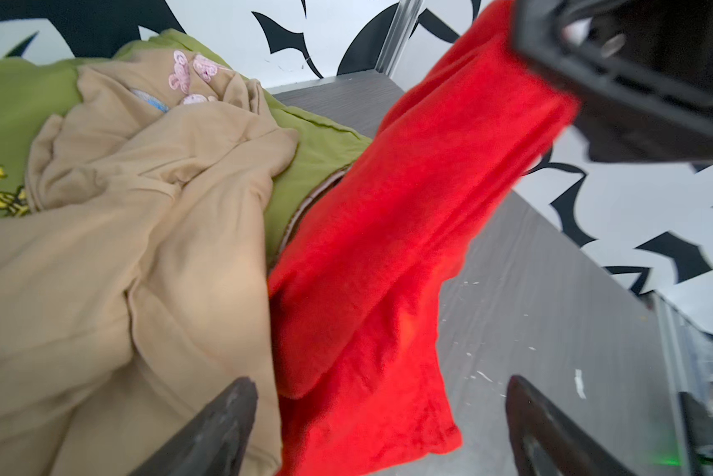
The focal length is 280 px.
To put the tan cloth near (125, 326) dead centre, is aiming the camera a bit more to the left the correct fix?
Yes
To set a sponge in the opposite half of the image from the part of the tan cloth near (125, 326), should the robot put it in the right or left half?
Right
